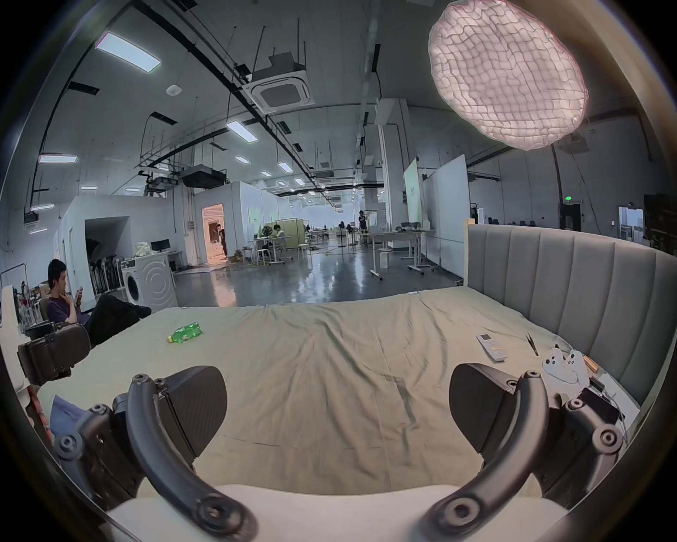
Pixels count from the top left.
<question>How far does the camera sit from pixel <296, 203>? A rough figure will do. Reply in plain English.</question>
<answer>Close to 24 feet.</answer>
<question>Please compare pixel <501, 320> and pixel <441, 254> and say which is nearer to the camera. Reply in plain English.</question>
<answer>Pixel <501, 320>, it seems.</answer>
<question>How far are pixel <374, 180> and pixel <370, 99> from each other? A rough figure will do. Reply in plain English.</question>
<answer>About 10 feet.</answer>
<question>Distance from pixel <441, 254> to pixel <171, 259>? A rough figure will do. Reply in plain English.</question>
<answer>~27 feet</answer>
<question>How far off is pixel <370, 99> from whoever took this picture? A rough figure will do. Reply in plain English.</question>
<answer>Somewhere near 15 feet.</answer>
